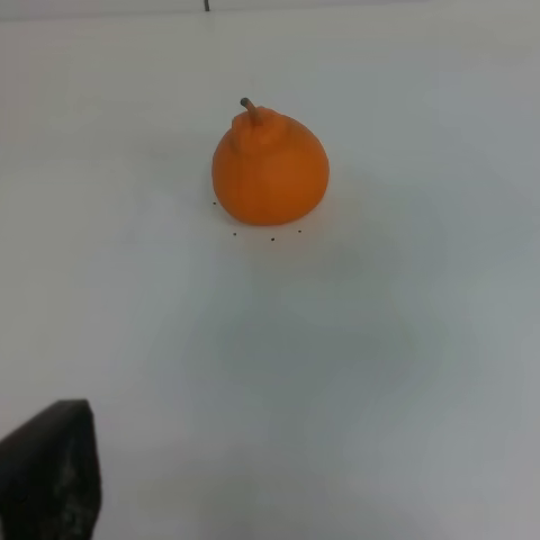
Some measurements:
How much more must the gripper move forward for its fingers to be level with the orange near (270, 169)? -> 35.6 centimetres
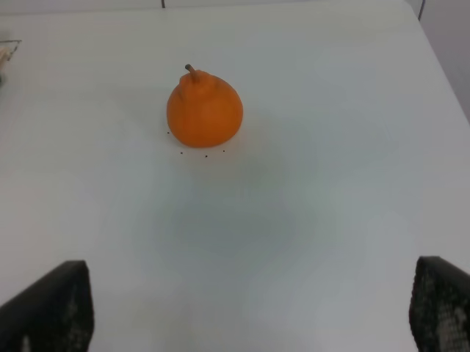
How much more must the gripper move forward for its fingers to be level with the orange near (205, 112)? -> 35.6 centimetres
